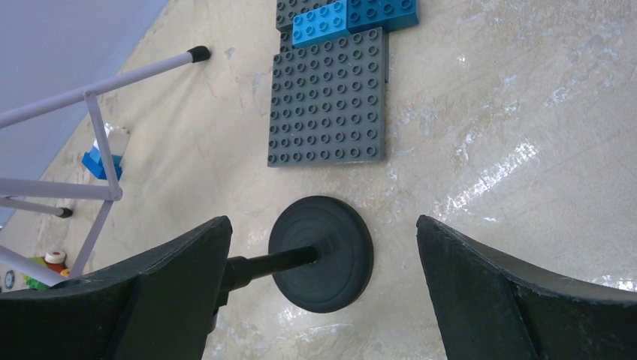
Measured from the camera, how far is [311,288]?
31.9 centimetres

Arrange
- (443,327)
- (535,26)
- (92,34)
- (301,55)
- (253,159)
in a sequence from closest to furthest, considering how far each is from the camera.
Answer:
(443,327)
(535,26)
(301,55)
(253,159)
(92,34)

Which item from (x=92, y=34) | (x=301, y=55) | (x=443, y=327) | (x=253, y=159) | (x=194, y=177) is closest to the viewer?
(x=443, y=327)

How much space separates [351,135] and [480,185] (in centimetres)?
11.9

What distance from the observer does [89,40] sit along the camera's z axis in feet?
1.741

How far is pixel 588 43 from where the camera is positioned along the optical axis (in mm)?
242

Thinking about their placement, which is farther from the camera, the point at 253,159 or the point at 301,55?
the point at 253,159

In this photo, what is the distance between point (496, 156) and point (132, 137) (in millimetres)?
519

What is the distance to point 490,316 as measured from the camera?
0.085 meters

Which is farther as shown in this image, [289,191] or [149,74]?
[149,74]

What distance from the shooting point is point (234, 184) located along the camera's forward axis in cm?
40.0

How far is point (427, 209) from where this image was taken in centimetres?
28.7

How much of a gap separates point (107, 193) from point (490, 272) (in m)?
0.482

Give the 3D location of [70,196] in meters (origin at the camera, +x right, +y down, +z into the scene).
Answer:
(-0.314, 0.015, 0.397)

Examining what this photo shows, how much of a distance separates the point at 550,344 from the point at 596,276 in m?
0.221

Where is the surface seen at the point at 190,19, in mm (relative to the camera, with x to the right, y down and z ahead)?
(-199, -245, 478)

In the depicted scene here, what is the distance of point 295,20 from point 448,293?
0.320m

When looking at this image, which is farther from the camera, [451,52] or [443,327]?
[451,52]

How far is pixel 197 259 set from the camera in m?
0.110

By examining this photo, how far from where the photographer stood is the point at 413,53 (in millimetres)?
307

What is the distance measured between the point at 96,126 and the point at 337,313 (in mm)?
343

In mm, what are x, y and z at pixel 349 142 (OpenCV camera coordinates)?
(23, -40, 306)

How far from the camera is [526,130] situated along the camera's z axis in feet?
0.838
